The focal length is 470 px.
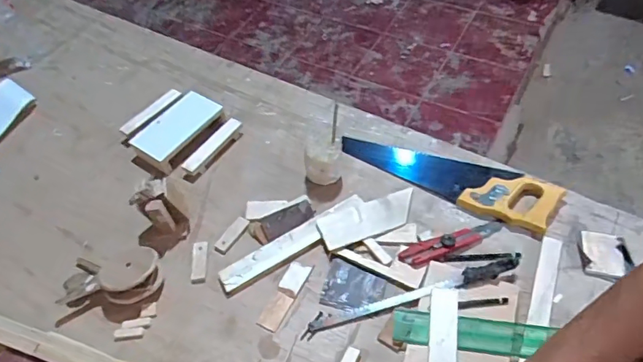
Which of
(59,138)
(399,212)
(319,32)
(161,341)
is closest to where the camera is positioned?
(161,341)

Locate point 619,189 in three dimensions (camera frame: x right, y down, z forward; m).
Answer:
(0.993, 0.028, 1.570)

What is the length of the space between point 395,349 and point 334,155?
314 mm

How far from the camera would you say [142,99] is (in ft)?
3.38

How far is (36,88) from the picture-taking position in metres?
1.07

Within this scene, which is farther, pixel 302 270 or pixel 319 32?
pixel 319 32

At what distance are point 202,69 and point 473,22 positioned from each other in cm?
135.7

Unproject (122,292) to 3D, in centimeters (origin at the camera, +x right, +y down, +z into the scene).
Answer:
(-29.3, 16.4, 69.4)

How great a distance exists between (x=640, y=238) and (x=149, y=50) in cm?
106.5

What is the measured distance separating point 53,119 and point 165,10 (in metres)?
1.53

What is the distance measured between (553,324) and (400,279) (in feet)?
0.70

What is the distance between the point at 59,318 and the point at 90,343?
72mm

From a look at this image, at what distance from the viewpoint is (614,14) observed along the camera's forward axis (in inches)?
79.14

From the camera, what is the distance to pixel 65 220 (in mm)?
824

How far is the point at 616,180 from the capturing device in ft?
5.25

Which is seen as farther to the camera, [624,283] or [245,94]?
[245,94]

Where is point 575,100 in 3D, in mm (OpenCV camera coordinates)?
(972, -308, 1804)

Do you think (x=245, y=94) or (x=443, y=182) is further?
(x=245, y=94)

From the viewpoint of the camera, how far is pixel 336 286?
0.71 metres

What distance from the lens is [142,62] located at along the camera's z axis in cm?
110.7

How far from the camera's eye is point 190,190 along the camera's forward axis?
33.18 inches

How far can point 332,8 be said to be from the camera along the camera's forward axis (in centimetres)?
224.5

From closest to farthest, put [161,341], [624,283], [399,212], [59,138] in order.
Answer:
[624,283]
[161,341]
[399,212]
[59,138]
